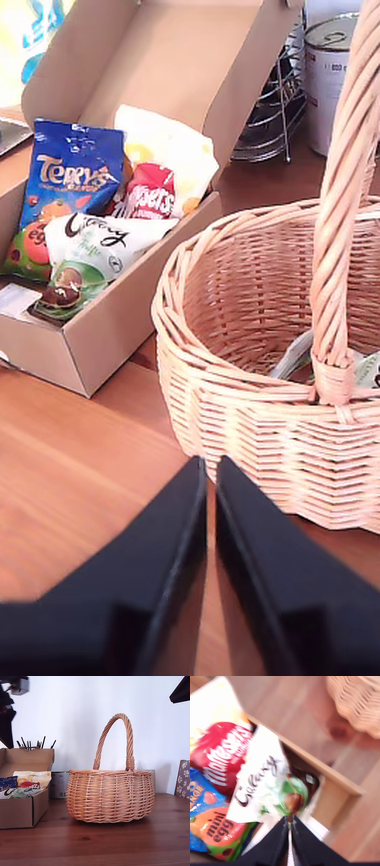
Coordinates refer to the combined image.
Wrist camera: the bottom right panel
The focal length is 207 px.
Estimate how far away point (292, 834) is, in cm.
11.1
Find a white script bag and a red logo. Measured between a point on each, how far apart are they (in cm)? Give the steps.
White script bag: pixel (266, 783), depth ≈ 24.7 cm
Red logo: pixel (222, 756), depth ≈ 25.5 cm
Offset across the image ≈ 6.4 cm
Depth offset = 25.5 − 24.7 = 0.8 cm
Distance = √(offset across the image² + depth offset²) = √(6.4² + 0.8²) = 6.4 cm
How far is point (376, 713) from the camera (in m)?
0.219
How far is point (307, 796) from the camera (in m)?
0.262
